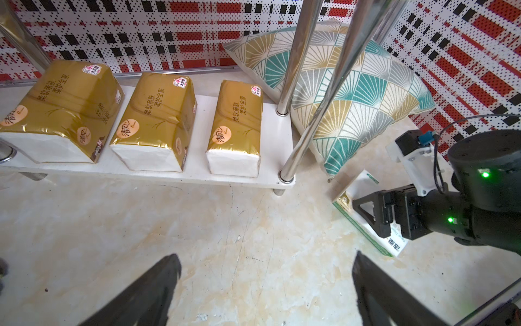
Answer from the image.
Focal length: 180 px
toward the teal-and-gold fan-patterned pillow at pixel <382, 93>, the camera-relative depth direction for the chrome leg at pixel <361, 27>: farther
The correct sideways move for the gripper to line up with the teal-and-gold fan-patterned pillow at pixel <382, 93> is to the right.
Centring the chrome leg at pixel <361, 27> horizontally in the photo means moving it to the left.
